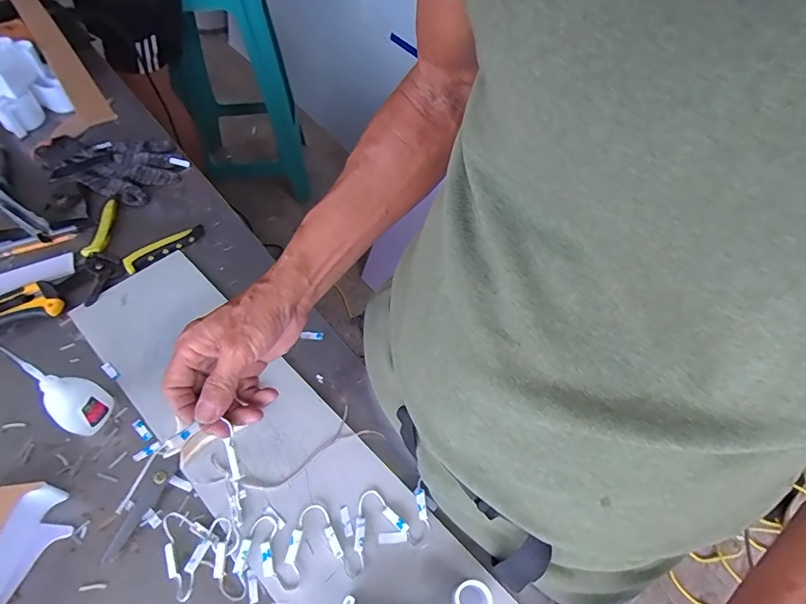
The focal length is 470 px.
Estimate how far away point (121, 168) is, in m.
0.650
